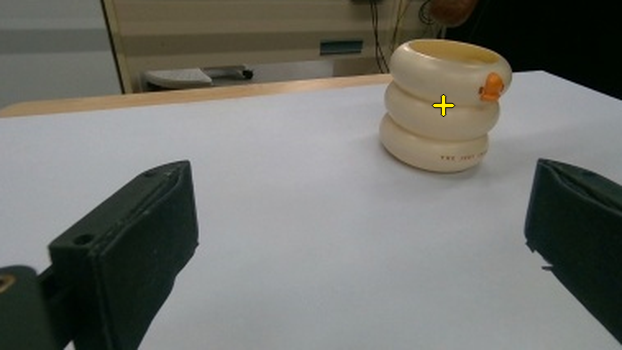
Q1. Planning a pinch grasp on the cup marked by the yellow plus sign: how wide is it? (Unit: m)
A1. 0.097 m

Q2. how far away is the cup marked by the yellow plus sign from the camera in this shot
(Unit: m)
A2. 0.291 m

